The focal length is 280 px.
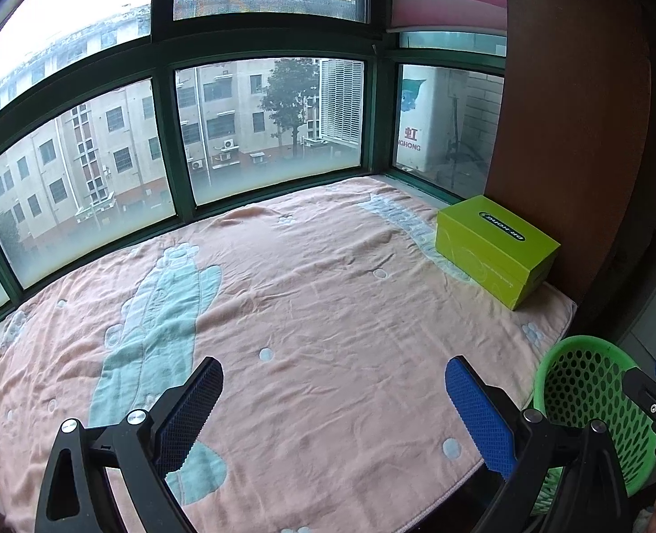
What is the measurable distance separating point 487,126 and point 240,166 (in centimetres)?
106.6

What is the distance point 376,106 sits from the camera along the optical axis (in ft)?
2.511

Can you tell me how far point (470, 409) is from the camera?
0.265 feet

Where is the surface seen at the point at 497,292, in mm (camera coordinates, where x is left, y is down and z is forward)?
(-285, 40, 402)

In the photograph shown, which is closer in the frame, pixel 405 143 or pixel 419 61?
pixel 419 61

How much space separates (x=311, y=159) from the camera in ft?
2.667

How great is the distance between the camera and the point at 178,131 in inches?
20.65

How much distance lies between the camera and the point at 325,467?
22.1cm

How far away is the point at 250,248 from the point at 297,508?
0.460 metres

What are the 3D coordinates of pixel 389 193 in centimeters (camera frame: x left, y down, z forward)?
(-17.4, -20.7, 75.2)

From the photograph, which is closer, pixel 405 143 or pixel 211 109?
pixel 211 109

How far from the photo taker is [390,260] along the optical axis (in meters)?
0.498

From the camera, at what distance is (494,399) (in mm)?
72

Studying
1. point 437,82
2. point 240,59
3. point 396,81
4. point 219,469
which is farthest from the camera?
point 437,82

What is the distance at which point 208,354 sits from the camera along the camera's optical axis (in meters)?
0.336

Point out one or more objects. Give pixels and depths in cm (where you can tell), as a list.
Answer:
- pink blanket (310, 313): 39.8 cm
- brown wooden panel (570, 112)
- lime-green shoe box (493, 250): 38.3 cm

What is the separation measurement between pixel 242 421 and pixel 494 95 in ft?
4.532

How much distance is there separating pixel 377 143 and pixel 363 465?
2.895 ft
